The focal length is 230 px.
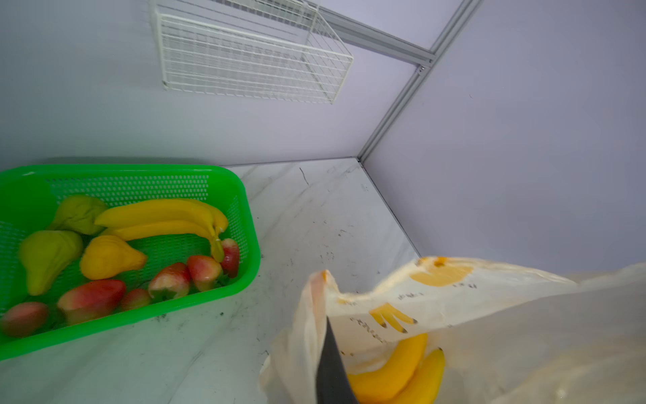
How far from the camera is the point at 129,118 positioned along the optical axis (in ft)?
1.458

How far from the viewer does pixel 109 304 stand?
1.148 feet

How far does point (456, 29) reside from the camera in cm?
61.8

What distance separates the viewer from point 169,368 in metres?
0.365

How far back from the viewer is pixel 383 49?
1.871 ft

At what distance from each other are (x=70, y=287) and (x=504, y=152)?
944mm

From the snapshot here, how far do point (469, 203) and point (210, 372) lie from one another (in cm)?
73.9

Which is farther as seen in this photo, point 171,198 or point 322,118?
point 322,118

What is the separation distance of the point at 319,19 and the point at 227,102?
0.826ft

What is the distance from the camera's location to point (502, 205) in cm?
60.7

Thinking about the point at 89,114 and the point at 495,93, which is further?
the point at 495,93

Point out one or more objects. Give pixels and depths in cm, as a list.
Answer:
- green basket [250, 269]: 41.4 cm

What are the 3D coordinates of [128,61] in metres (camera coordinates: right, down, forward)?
(-0.316, -0.215, 0.380)

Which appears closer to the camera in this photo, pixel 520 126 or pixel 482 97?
pixel 520 126

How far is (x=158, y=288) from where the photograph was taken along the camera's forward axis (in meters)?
0.373

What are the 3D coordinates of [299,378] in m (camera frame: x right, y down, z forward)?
(-0.005, 0.047, 0.063)

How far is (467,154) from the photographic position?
656 mm

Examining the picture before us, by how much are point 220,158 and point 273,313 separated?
0.400 meters
